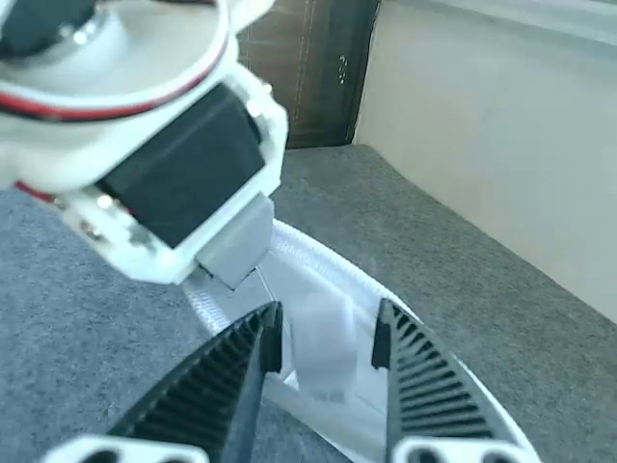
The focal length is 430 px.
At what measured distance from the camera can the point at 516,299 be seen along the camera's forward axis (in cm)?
44.9

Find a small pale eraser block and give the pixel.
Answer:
(323, 352)

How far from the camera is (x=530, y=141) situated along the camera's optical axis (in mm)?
490

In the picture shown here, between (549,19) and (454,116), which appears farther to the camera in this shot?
(454,116)

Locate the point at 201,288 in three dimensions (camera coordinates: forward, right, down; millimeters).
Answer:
(175, -48, 23)

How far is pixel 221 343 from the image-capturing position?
105mm

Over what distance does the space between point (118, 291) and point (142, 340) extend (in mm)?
62

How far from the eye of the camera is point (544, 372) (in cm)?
36.9

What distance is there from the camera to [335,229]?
1.674 feet

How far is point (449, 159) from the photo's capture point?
0.590 m

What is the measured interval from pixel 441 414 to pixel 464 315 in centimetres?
35.3

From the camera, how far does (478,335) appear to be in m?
0.396

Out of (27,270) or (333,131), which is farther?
(333,131)

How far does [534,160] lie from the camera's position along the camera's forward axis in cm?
49.0

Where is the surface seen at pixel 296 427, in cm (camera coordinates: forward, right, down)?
(29.4, -1.7, 13.2)

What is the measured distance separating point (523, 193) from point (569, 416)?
0.257m

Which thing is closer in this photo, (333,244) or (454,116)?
(333,244)

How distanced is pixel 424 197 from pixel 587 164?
0.216 meters
